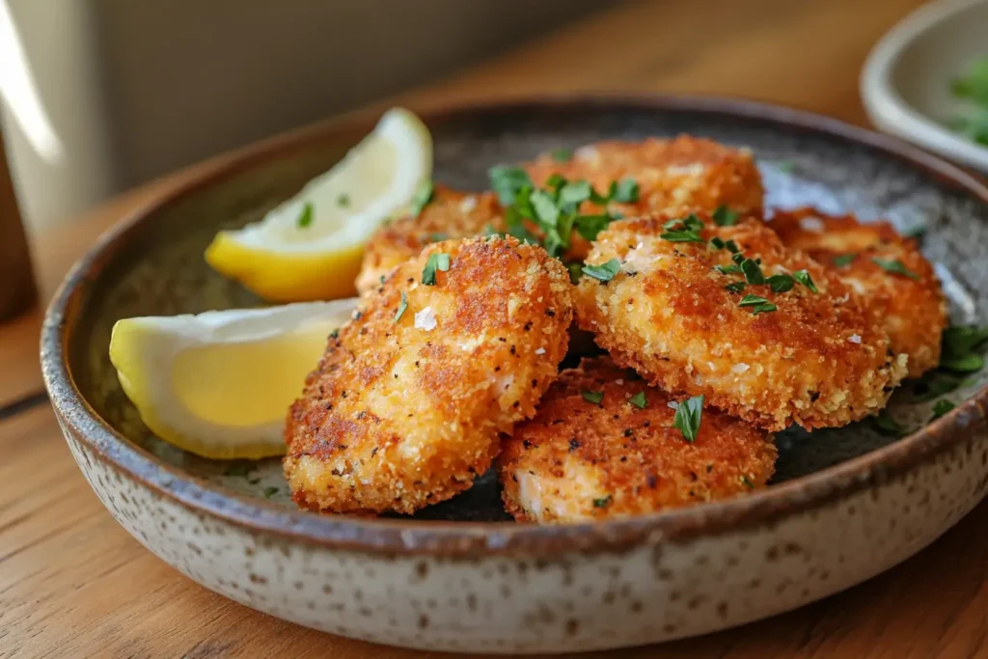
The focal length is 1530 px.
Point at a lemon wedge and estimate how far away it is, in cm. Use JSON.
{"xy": [222, 372], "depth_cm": 37.5}
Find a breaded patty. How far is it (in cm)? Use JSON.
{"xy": [733, 327], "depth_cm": 33.7}
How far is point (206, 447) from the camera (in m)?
0.366
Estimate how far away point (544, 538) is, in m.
0.281
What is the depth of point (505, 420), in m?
0.330
